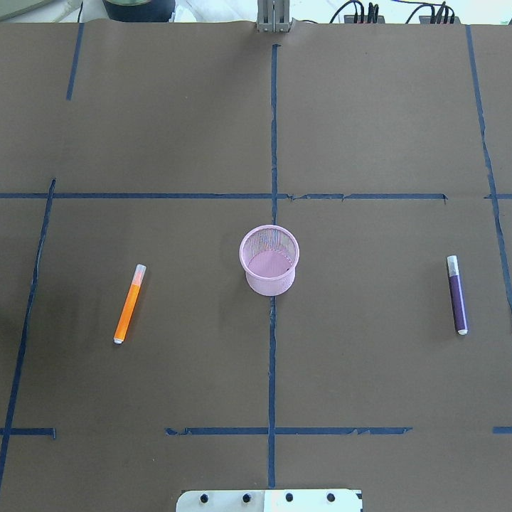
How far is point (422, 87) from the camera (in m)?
0.99
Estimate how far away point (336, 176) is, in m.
0.91
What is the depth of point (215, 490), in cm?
72.0
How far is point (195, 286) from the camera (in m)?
0.84
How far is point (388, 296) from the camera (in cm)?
83.3
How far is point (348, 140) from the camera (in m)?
0.94
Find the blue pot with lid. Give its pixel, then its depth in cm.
(128, 11), 109.6 cm
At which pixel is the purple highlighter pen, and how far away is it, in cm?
(458, 302), 82.4 cm
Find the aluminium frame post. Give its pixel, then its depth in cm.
(273, 16), 98.9 cm
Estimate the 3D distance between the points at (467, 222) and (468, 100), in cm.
26.6
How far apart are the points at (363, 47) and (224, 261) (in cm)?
54.1
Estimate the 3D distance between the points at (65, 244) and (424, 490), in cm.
70.1
